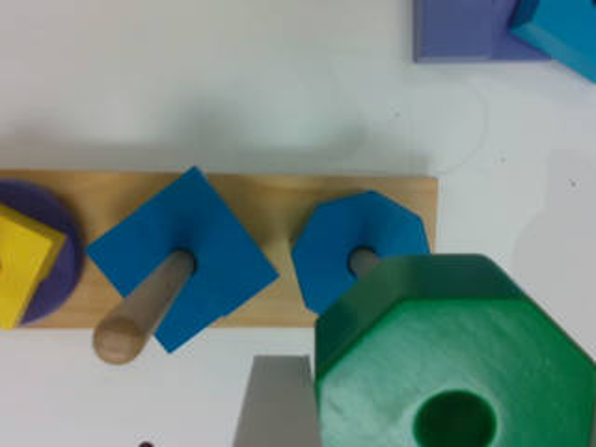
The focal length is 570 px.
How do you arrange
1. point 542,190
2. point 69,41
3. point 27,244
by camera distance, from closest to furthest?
point 27,244 → point 69,41 → point 542,190

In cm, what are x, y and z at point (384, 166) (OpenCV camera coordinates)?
(5.1, -3.3, 33.7)

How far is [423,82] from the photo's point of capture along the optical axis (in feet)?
1.096

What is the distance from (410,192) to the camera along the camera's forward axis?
1.050ft

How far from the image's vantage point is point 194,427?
0.345 metres

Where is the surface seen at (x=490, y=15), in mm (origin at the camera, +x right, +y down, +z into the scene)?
(105, -113, 314)

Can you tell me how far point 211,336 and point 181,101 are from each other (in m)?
0.138

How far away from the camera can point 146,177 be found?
309mm

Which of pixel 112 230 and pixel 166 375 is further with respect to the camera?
pixel 166 375

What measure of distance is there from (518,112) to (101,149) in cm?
24.3

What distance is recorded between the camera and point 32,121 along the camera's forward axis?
324 millimetres

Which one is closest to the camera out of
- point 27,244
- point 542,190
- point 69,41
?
point 27,244

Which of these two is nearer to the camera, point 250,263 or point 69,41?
point 250,263

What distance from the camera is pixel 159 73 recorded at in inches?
12.81

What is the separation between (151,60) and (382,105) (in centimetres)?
13.4

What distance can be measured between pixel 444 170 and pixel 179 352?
19.1 cm

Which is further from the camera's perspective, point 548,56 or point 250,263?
point 548,56

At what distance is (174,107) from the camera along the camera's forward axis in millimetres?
328

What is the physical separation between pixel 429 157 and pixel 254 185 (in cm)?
10.6

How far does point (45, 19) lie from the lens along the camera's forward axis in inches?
12.57

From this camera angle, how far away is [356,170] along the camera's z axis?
337mm

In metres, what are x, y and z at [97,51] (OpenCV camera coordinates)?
(-0.112, -0.096, 0.323)

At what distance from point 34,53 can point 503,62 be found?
0.266m
